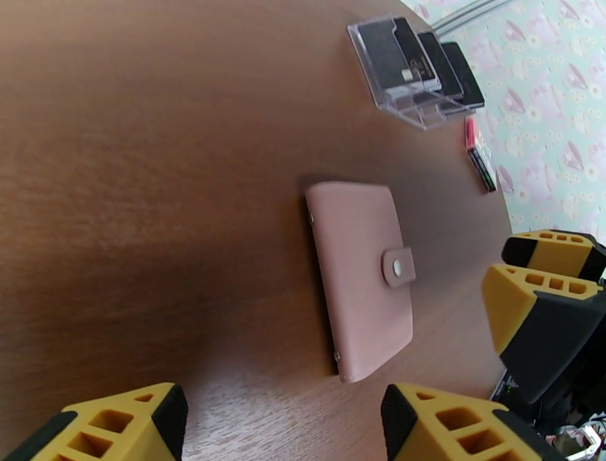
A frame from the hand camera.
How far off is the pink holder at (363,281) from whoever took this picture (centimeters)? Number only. 17.1
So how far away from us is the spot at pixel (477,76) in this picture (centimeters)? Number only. 58.2
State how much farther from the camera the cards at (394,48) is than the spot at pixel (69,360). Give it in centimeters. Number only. 16.0
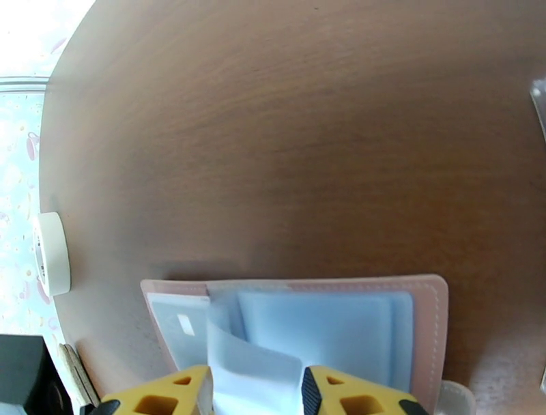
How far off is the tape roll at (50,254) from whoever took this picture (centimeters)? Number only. 27.5
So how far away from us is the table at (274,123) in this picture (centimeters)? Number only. 10.6
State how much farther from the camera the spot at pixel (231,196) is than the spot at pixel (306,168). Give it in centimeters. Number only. 2.2
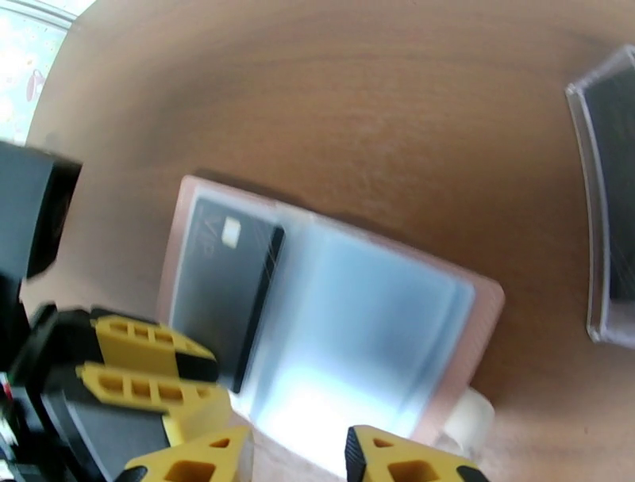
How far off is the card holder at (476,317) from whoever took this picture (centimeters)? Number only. 11.6
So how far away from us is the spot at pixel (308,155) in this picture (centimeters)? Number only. 14.4
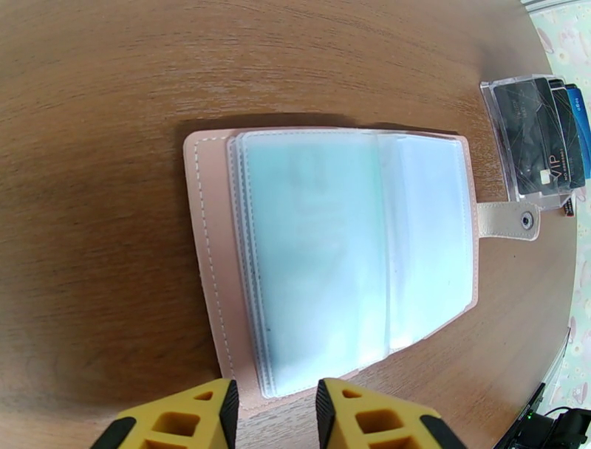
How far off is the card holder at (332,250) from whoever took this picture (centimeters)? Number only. 11.1
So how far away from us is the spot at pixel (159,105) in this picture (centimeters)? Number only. 9.1
